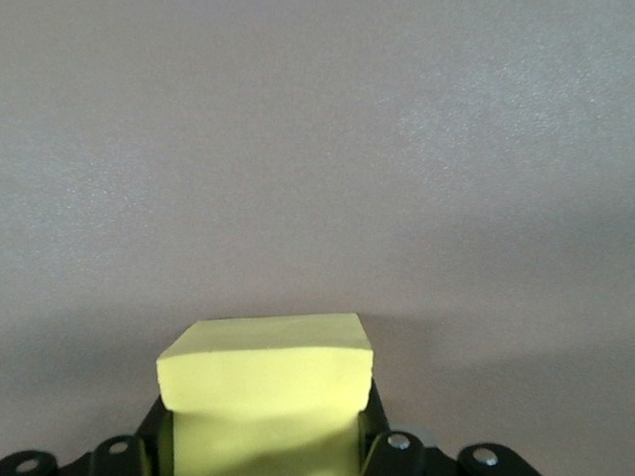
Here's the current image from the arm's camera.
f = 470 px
Tell me how much more distant the spot at (101,174) is than the yellow block near (268,411). Answer: About 59 millimeters
Say which is nearer to the lens: the spot at (70,356) or the spot at (342,411). Answer: The spot at (342,411)
Estimate depth: the spot at (184,28). Answer: About 186 millimeters
How far does the spot at (517,105) lie from the point of view of this shot? Answer: About 184 millimeters
Give me the range from the camera to the spot at (550,391). Answer: About 189 millimeters
Could you estimate how far the spot at (110,60) is from the camera? Answer: About 187 millimeters
